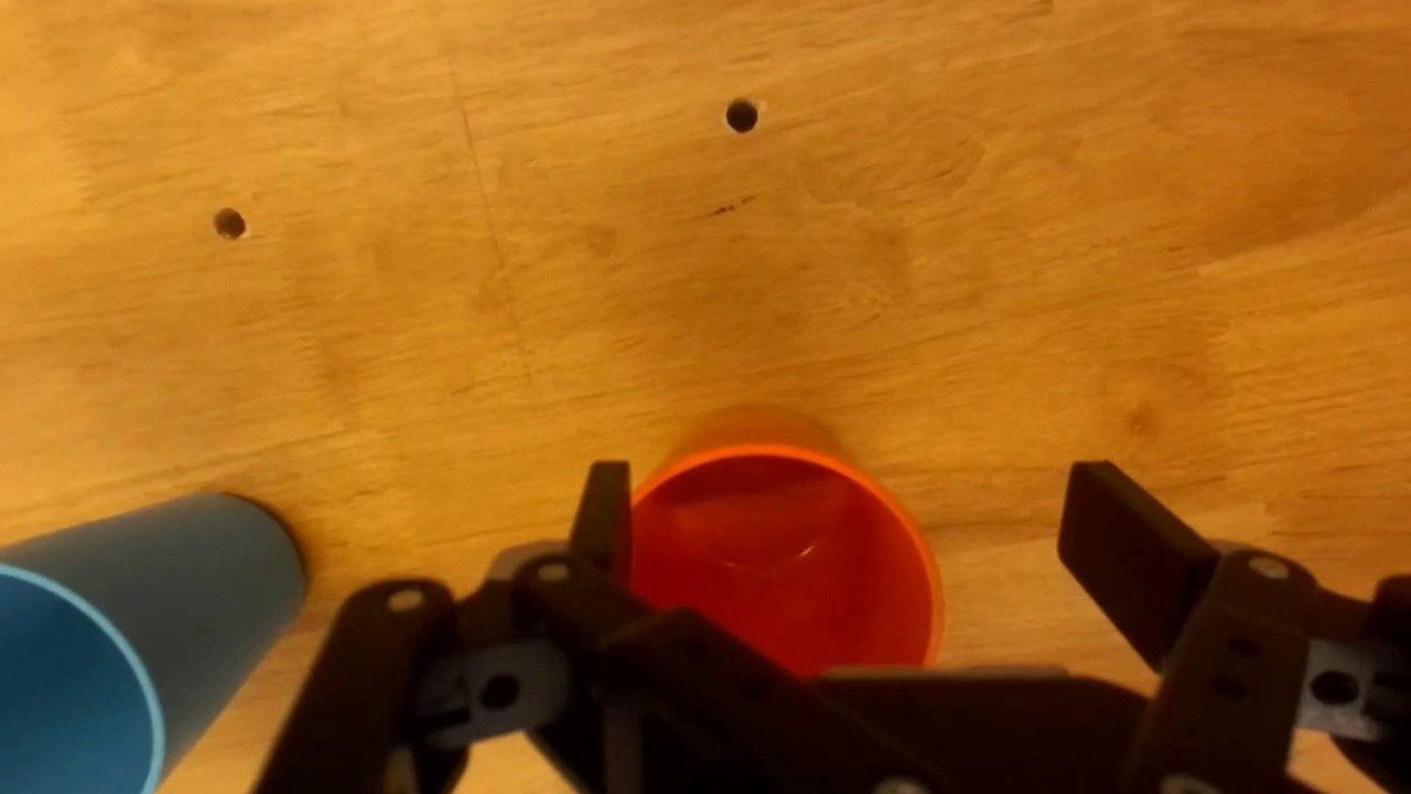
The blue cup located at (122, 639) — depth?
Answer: Roughly 18.8 centimeters
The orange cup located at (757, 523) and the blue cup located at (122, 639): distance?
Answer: Roughly 16.8 centimeters
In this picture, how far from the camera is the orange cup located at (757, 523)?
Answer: Roughly 25.9 centimeters
